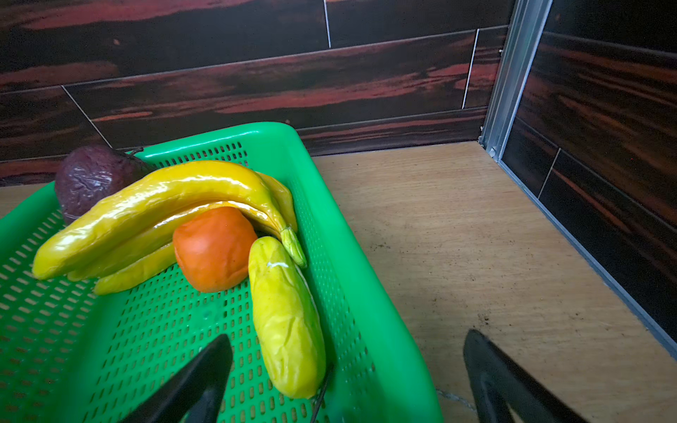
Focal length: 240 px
> Find a green basket and give the pixel.
(x=366, y=330)
> What's the depth to the purple ball? Reply in plain English.
The distance between the lens and the purple ball is 205 mm.
> Find a single banana and give the pixel.
(x=286, y=318)
